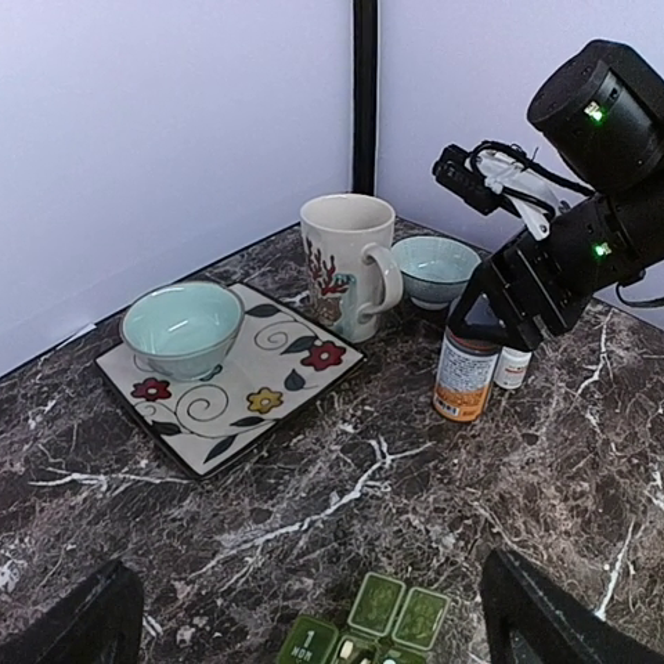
How far to the side of the end effector does the small white bottle at (512, 367) lie? Tell me briefly.

196 millimetres right.

Follow the gripper's pointing line: does it get within 30 millimetres of the mug at (356, 280)? (yes/no)

No

Looking at this photo, what's the depth of the small white bottle at (512, 367)? Tell me briefly.

Close to 424 millimetres.

Along the direction of approach, how far does the mug at (356, 280) lie ahead of the tips? Tell me briefly.

Around 369 millimetres to go.

